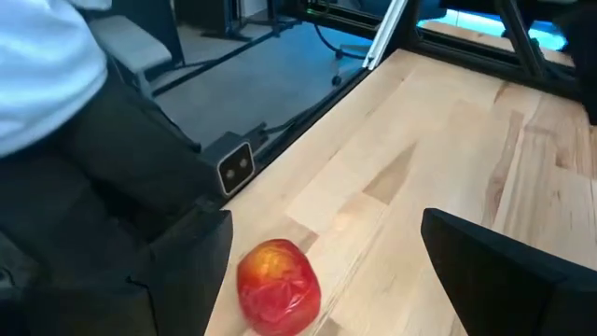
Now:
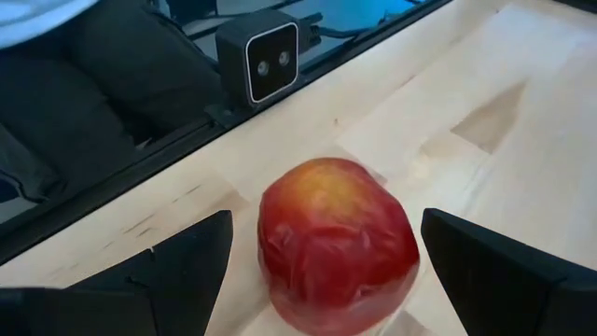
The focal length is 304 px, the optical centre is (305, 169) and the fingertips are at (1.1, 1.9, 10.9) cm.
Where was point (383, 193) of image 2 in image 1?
[300, 259]
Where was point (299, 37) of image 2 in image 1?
[252, 147]
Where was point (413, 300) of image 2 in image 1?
[334, 310]
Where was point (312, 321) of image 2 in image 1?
[268, 331]
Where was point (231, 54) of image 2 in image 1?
[209, 171]
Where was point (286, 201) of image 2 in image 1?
[248, 271]
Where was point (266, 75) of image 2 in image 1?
[232, 176]
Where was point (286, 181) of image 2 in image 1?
[248, 258]
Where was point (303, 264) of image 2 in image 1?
[258, 303]
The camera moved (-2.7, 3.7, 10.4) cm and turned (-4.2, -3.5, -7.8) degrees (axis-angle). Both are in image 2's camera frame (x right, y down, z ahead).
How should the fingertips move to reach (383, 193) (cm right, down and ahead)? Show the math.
Same point in image 1: (300, 259)
Lens distortion: small
With the camera's turn undone = (300, 259) rotated by (4.2, 3.5, 7.8) degrees = (308, 235)
Parallax in x = 308 − 383 = -75 px
Pixels from centre = 308 − 305 = 3 px
Depth = (focal length × move right − pixels from centre × move ahead) / parallax = (304 × (-2.7) − 3 × 10.4) / (-75) = (-820.8 − 31.2) / (-75) = -852 / (-75) = 11.4 cm
Right of the camera = (x − centre x) × depth / focal length = (383 − 305) × 11.4 / 304 = 2.9 cm
Down from the camera = (y − centre y) × depth / focal length = (193 − 169) × 11.4 / 304 = 0.9 cm
From the fingertips = (right, down, depth) − fingertips = (2.9, 0.9, 11.4) − (1.1, 1.9, 10.9) = (1.8, -1.0, 0.5) cm
Would the fingertips close on that exact spot? maybe
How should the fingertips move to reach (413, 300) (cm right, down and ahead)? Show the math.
Same point in image 1: (334, 310)
Lens distortion: small
With the camera's turn undone = (334, 310) rotated by (4.2, 3.5, 7.8) degrees = (334, 288)
Parallax in x = 334 − 413 = -79 px
Pixels from centre = 334 − 305 = 29 px
Depth = (focal length × move right − pixels from centre × move ahead) / parallax = (304 × (-2.7) − 29 × 10.4) / (-79) = (-820.8 − 301.6) / (-79) = -1122.4 / (-79) = 14.2 cm
Right of the camera = (x − centre x) × depth / focal length = (413 − 305) × 14.2 / 304 = 5.0 cm
Down from the camera = (y − centre y) × depth / focal length = (300 − 169) × 14.2 / 304 = 6.1 cm
From the fingertips = (right, down, depth) − fingertips = (5.0, 6.1, 14.2) − (1.1, 1.9, 10.9) = (3.9, 4.2, 3.3) cm
Would the fingertips close on that exact spot? no
